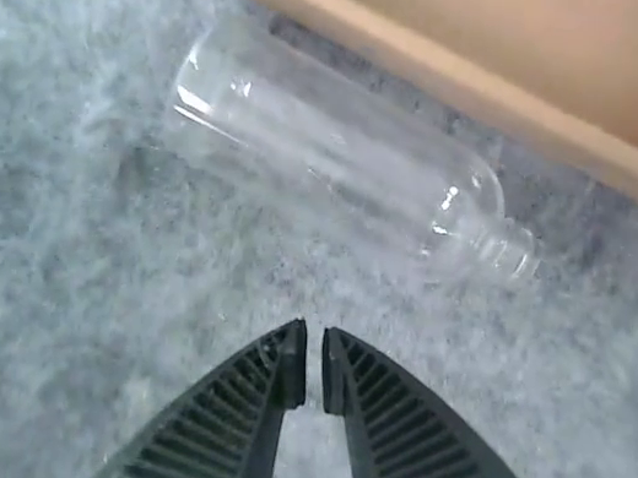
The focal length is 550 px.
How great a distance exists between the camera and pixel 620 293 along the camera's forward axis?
0.614 ft

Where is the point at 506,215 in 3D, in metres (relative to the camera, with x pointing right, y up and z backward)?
(0.064, 0.008, -0.185)

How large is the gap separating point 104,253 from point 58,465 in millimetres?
83

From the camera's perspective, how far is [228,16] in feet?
0.597

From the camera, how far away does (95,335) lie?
0.201 metres

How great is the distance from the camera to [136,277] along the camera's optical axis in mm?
196

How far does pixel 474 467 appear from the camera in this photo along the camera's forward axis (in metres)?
0.086

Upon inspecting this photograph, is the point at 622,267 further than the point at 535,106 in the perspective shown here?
Yes

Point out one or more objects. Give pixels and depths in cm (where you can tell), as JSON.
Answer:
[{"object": "cardboard box", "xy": [506, 31], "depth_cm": 17.6}, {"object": "clear bottle", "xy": [347, 159]}]

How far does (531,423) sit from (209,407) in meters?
0.139

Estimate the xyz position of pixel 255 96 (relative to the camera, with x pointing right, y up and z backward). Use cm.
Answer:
(-2.1, 4.7, -18.5)

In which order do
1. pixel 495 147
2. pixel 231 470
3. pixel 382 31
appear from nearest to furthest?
pixel 231 470 → pixel 382 31 → pixel 495 147

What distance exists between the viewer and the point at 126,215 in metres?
0.193

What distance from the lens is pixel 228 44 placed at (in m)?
0.183

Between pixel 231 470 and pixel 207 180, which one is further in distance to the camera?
pixel 207 180

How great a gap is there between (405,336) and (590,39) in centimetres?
11.6

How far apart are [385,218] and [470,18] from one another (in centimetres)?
7.0

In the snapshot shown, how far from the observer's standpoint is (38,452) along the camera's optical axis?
0.686 feet
